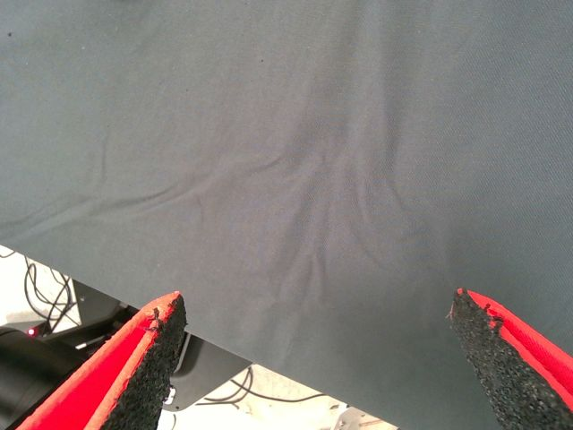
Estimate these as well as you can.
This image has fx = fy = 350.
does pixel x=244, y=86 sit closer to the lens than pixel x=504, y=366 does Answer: No
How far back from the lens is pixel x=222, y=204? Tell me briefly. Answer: The camera's distance to pixel x=222, y=204 comes out to 226 mm.
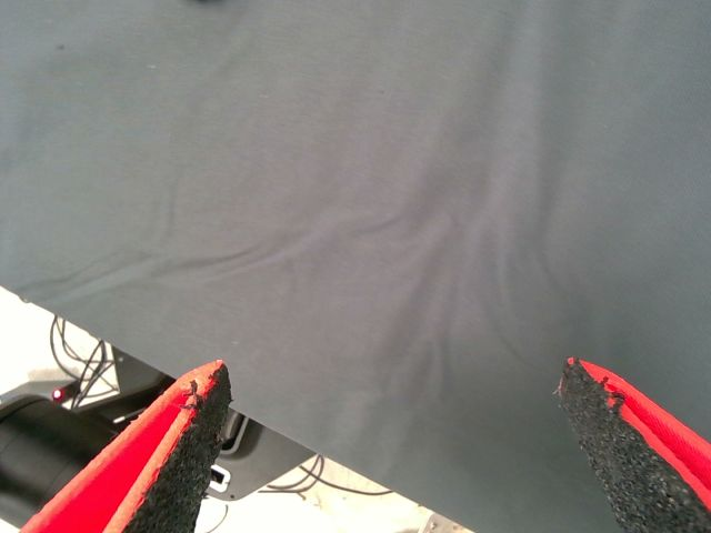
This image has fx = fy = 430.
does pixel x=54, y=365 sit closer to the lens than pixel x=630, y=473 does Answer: No
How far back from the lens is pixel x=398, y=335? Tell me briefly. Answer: The camera's distance to pixel x=398, y=335 comes out to 220 mm.
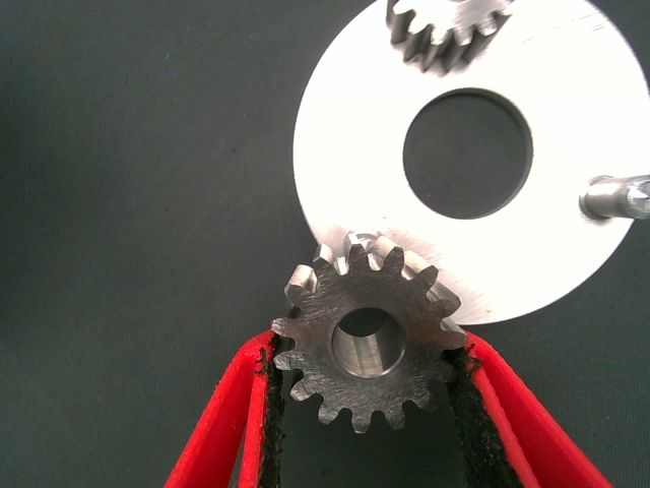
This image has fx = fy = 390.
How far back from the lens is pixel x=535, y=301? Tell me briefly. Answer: The camera's distance to pixel x=535, y=301 comes out to 156 mm.
